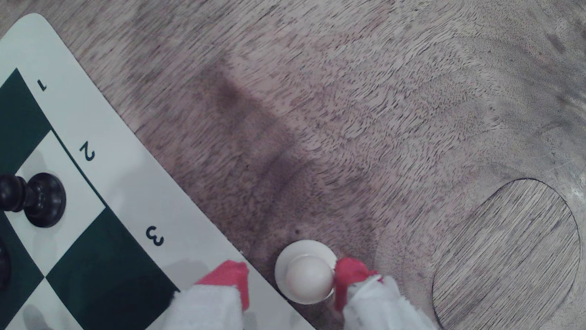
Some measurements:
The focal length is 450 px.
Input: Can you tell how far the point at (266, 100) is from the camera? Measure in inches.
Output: 5.5 in
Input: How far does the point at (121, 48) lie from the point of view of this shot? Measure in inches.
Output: 5.7 in
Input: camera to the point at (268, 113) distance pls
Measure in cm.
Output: 13.8 cm
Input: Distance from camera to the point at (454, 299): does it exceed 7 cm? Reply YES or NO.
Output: YES
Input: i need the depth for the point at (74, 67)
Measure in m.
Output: 0.142 m
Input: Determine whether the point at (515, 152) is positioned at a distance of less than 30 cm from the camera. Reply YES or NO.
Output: YES
